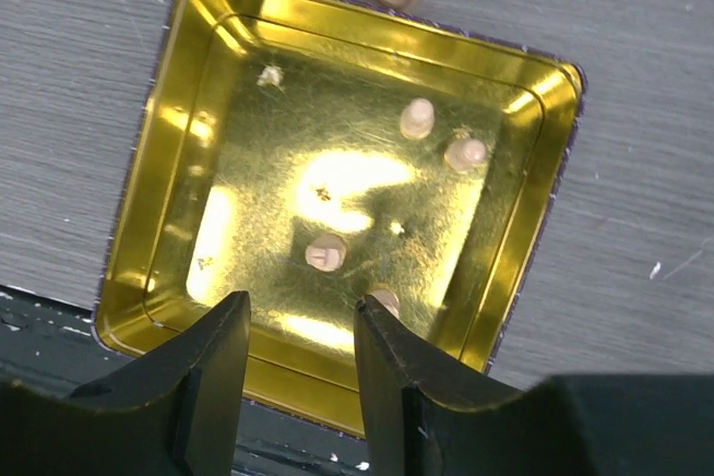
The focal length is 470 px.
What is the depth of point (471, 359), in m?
0.23
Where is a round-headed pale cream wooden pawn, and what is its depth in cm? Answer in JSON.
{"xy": [418, 117], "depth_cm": 20.8}
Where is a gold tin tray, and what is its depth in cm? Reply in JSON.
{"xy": [277, 161], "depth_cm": 24.6}
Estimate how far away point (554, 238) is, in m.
0.23
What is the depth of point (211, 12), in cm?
22.1
